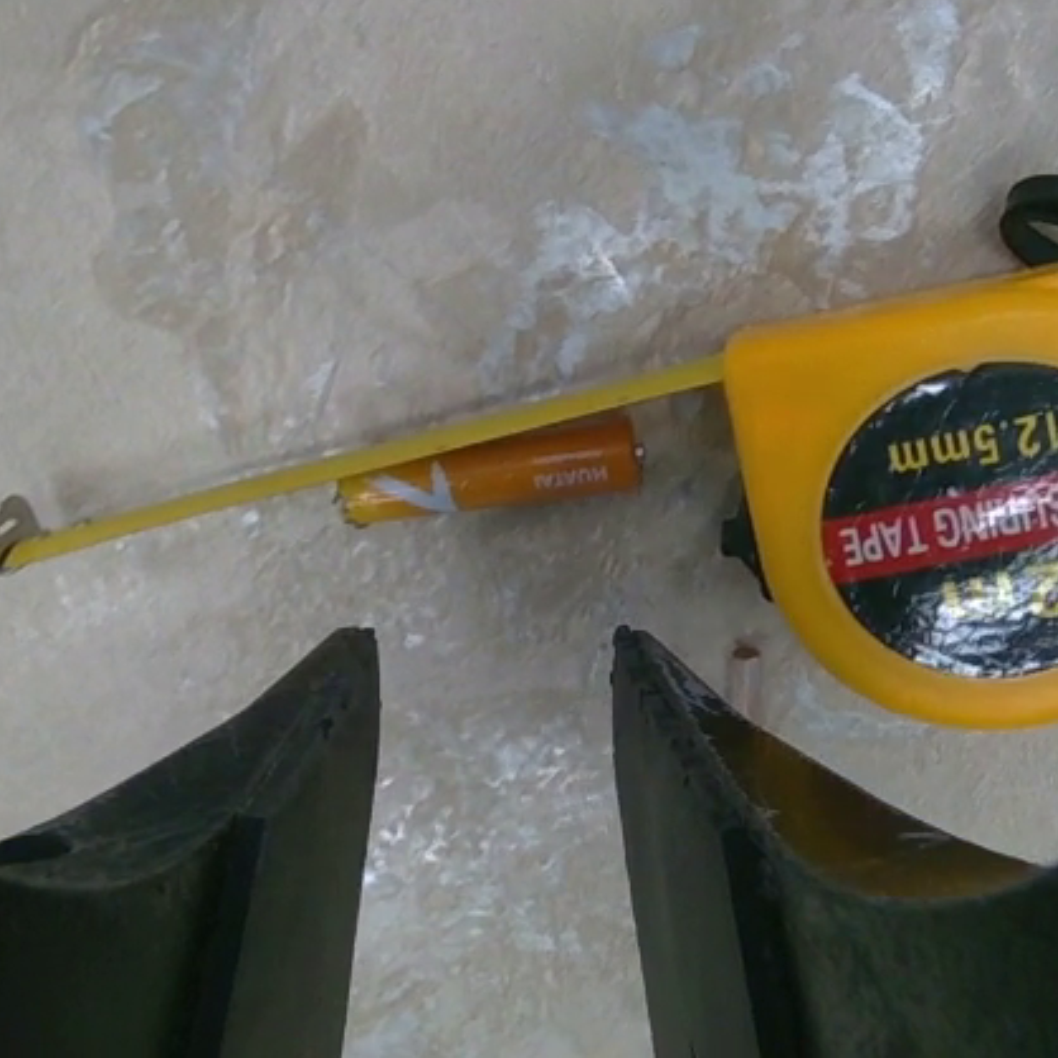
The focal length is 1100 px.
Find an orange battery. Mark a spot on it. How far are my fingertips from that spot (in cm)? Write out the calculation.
Where the fingertips would meet: at (492, 660), depth ≈ 14.8 cm
Orange battery: at (570, 461), depth ≈ 15.2 cm
Ahead = object depth - fingertip depth = 15.2 - 14.8 = 0.4 cm
Right of the fingertips ≈ 1.1 cm
Down from the fingertips ≈ -2.7 cm
Distance = sqrt(ahead^2 + right^2 + down^2) = sqrt(0.4^2 + 1.1^2 + (-2.7)^2) = 2.9 cm
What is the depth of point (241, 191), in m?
0.161
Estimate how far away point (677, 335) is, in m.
0.154
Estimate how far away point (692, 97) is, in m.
0.146
